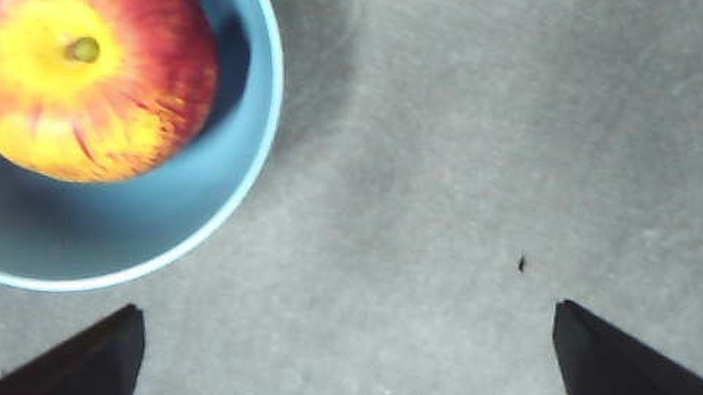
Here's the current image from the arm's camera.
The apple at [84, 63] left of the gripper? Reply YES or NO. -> YES
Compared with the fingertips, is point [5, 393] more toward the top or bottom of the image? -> Point [5, 393] is closer to the bottom edge than the fingertips.
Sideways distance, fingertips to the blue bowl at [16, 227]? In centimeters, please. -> 10.3 cm left, approximately.
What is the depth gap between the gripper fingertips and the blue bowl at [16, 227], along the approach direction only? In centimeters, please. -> 7.8 cm more.
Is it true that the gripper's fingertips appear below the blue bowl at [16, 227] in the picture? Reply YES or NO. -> YES.
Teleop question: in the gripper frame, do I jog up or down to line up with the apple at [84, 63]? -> Move the gripper up.
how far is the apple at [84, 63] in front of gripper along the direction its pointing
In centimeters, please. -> About 7.1 cm, forward only.
